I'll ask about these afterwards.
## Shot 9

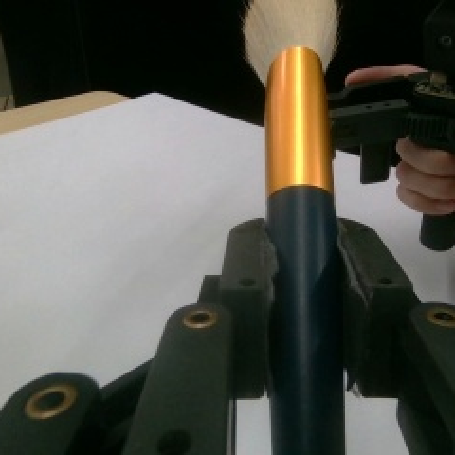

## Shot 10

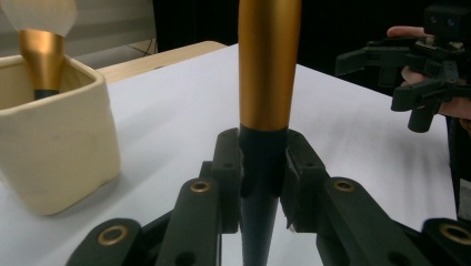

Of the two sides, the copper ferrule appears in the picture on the left.
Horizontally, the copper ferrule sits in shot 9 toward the right.
